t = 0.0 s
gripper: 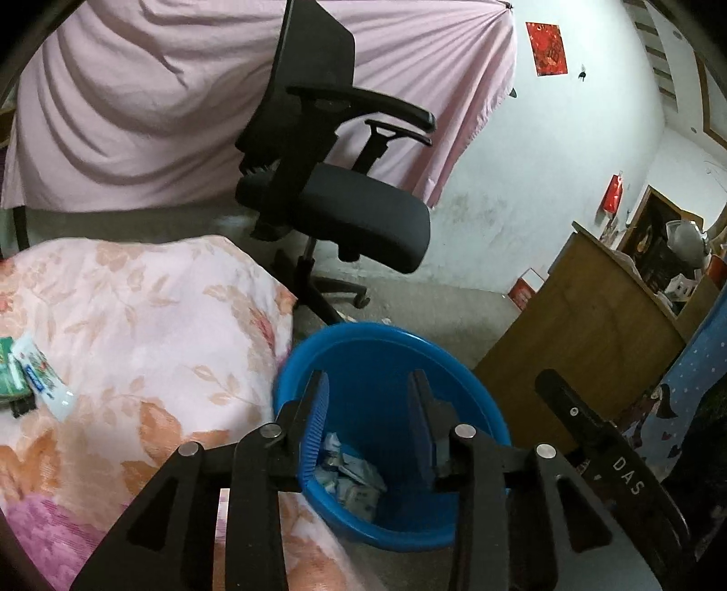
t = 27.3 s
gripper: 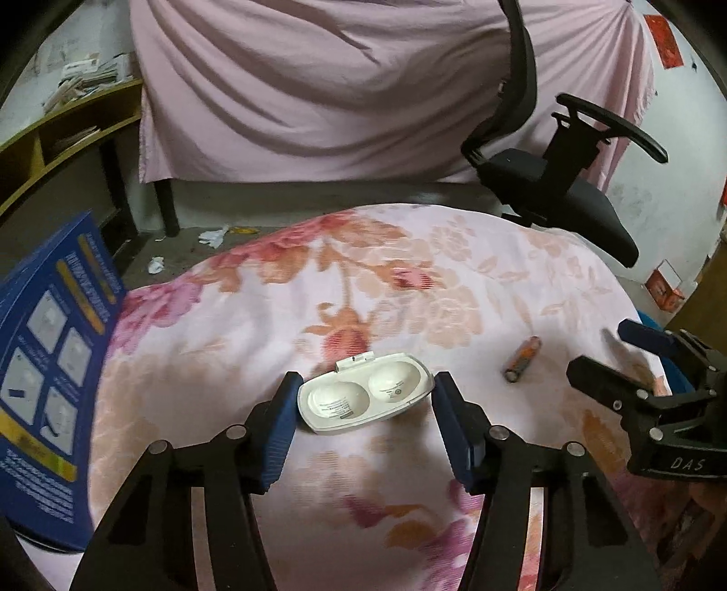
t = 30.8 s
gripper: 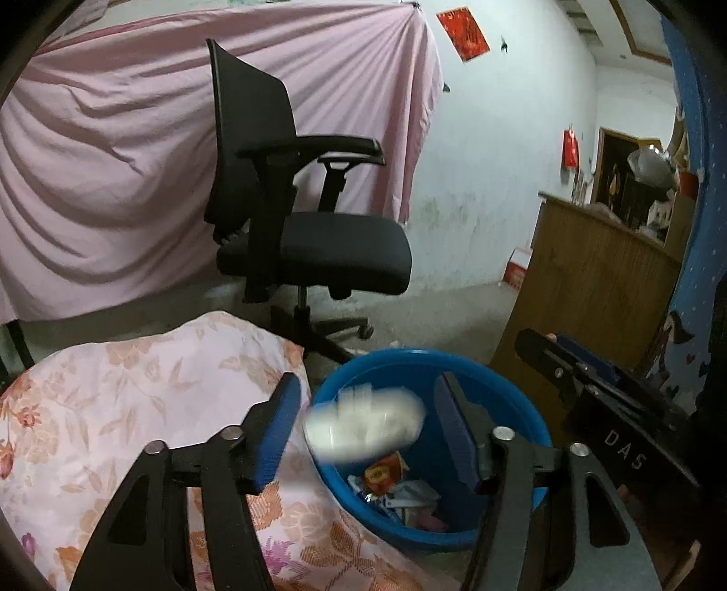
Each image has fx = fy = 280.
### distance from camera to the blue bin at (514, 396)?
The blue bin at (514, 396) is at a depth of 32.0 cm.

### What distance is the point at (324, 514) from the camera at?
The distance between the camera and the point at (324, 514) comes out to 13.5 cm.

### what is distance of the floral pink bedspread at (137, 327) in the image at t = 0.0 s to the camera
The floral pink bedspread at (137, 327) in the image at t = 0.0 s appears at a camera distance of 14.8 cm.

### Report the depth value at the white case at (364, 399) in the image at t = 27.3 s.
Relative to the camera, the white case at (364, 399) in the image at t = 27.3 s sits at a depth of 10.8 cm.

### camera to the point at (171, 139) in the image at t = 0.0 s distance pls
The point at (171, 139) in the image at t = 0.0 s is at a depth of 58.9 cm.

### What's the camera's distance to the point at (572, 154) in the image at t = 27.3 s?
Along the camera's viewing axis, the point at (572, 154) in the image at t = 27.3 s is 32.9 cm out.

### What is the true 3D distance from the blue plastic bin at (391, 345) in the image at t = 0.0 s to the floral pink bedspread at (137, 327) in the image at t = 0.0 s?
The 3D distance between the blue plastic bin at (391, 345) in the image at t = 0.0 s and the floral pink bedspread at (137, 327) in the image at t = 0.0 s comes to 28.9 cm.

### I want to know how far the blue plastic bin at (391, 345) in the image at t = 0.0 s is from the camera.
The blue plastic bin at (391, 345) in the image at t = 0.0 s lies at roughly 35.9 cm from the camera.

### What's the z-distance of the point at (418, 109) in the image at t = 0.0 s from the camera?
The estimated depth of the point at (418, 109) in the image at t = 0.0 s from the camera is 29.2 cm.

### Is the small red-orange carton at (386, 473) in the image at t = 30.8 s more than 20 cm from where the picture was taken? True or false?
true

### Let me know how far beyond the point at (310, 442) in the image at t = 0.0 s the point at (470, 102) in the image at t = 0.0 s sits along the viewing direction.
The point at (470, 102) in the image at t = 0.0 s sits deeper in the scene than the point at (310, 442) in the image at t = 0.0 s, by 70.9 cm.

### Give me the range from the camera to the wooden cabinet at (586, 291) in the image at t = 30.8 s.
The wooden cabinet at (586, 291) in the image at t = 30.8 s sits 50.6 cm from the camera.

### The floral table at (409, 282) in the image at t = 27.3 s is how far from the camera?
The distance between the camera and the floral table at (409, 282) in the image at t = 27.3 s comes out to 17.2 cm.

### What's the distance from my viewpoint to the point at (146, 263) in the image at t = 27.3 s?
The image puts the point at (146, 263) in the image at t = 27.3 s at a depth of 85.8 cm.

